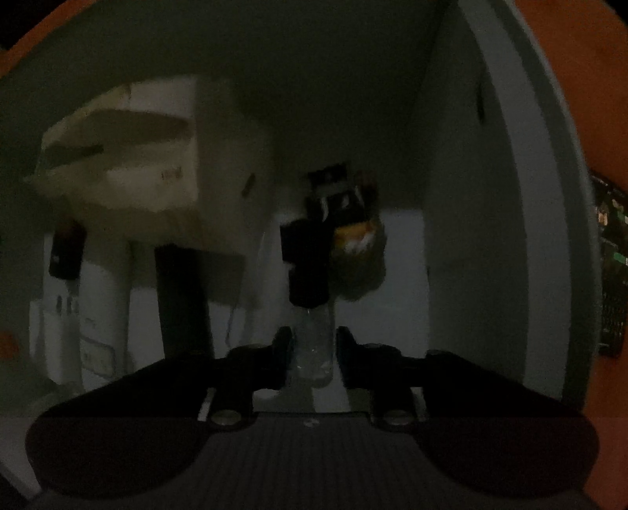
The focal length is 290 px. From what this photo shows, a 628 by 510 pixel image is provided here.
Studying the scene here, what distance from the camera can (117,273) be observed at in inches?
6.83

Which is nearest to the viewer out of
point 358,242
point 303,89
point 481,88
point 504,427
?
point 504,427

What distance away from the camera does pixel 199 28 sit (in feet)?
0.337

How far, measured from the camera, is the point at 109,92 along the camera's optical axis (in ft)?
0.324

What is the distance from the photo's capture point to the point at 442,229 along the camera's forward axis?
136 millimetres

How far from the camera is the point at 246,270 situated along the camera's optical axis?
17.0 centimetres

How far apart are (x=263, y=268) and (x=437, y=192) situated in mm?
106

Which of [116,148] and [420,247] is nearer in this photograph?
[116,148]

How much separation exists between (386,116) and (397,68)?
3.9 cm

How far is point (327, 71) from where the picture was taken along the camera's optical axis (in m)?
0.143

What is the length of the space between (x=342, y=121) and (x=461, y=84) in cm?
9.2

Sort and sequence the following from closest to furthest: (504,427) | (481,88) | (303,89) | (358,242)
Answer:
(504,427)
(481,88)
(358,242)
(303,89)

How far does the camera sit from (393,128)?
171mm

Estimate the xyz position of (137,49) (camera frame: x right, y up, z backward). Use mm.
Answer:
(-93, 114, -106)

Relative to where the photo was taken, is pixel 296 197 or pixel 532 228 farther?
pixel 296 197

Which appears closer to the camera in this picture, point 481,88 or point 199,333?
point 481,88

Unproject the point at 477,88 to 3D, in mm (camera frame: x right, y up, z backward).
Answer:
(62, 65, -82)

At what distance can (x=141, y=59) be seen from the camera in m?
0.114

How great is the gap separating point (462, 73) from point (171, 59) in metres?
0.147

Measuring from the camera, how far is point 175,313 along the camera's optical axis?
15.7 cm

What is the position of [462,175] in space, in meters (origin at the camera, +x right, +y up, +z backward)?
(0.064, 0.036, -0.108)

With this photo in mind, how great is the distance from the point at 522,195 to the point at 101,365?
0.252 m

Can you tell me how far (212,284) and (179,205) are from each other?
0.072 metres
